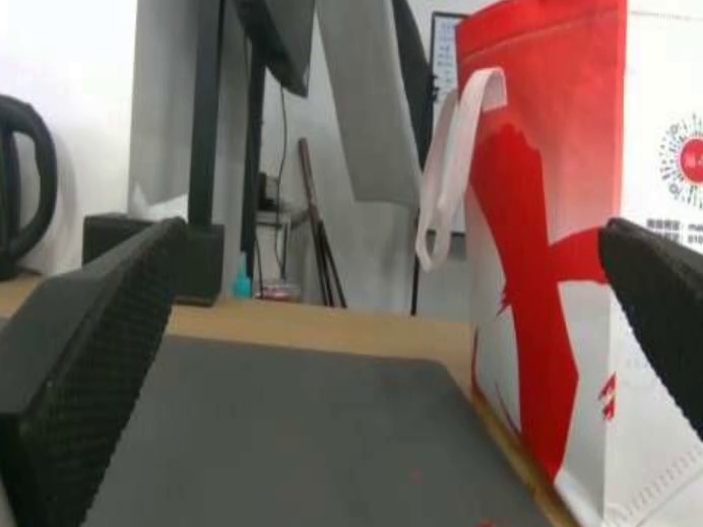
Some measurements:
the spot at <274, 234> observed depth (centimetres): 197.9
the spot at <226, 204> z-depth (centimetres): 137.9
the spot at <639, 503> observed depth (centimetres): 31.5
the spot at <7, 9> / the spot at <496, 325> distance (centimetres): 93.0
viewer distance to the spot at <7, 9> (centimetres): 84.7
distance camera to the spot at <559, 170> (centimetres): 33.6
the spot at <517, 285> observed depth (centimetres): 37.3
